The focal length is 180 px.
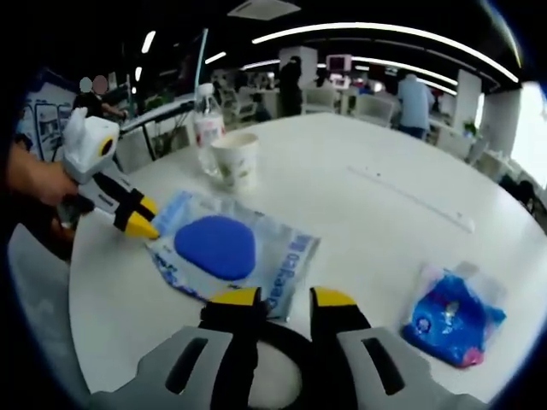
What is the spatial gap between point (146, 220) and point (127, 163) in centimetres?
153.3

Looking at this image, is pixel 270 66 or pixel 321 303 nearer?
pixel 321 303

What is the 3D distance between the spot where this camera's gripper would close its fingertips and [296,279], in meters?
0.03

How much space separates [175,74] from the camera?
10.470 feet

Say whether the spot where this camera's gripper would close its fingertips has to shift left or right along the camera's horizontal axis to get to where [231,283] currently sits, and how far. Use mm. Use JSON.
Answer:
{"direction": "left", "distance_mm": 58}

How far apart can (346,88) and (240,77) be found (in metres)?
3.17

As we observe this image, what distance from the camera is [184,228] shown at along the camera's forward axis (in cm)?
20.7

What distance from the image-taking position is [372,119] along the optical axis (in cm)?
202.7

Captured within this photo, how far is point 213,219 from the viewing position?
21.7 cm

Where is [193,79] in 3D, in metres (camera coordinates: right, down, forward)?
(-0.266, -0.390, 0.402)

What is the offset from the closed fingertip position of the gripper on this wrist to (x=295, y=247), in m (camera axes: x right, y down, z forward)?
(0.003, -0.016, 0.050)

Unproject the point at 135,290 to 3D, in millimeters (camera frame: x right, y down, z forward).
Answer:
(-167, 96, 140)

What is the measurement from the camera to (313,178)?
317 mm

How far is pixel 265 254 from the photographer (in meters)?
0.18

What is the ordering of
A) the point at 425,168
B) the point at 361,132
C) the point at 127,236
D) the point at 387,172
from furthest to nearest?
the point at 361,132, the point at 425,168, the point at 387,172, the point at 127,236

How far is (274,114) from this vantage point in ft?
12.24

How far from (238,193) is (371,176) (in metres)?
0.25

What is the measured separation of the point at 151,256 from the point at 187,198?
101 millimetres

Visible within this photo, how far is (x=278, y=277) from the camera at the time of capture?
156mm

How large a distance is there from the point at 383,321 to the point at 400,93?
2.64m

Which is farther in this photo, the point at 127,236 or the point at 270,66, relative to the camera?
the point at 270,66

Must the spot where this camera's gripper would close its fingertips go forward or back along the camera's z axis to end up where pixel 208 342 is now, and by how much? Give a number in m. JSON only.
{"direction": "back", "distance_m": 0.075}

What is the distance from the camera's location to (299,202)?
0.26 meters

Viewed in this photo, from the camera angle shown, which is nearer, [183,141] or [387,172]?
[387,172]

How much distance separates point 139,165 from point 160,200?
1.42 meters

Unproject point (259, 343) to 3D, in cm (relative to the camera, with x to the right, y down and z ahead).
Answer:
(-1.7, 11.1, 11.6)

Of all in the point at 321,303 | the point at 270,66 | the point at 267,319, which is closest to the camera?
the point at 321,303
